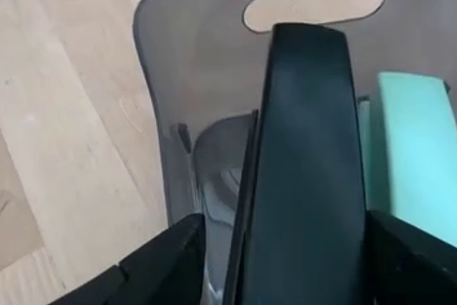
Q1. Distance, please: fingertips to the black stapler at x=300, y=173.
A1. The distance from the fingertips to the black stapler at x=300, y=173 is 0.6 inches.

